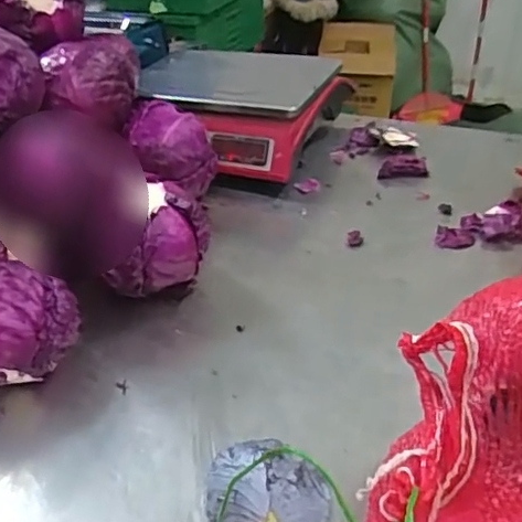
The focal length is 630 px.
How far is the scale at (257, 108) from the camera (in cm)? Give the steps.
Edge pixels: (140, 75), (352, 90)
Real size ~ 28.8 cm
Apparent size = sqrt((352 - 140)**2 + (90 - 75)**2) = 213 px
Distance = focal length * real size / apparent size = 630 * 28.8 / 213 = 85.2 cm
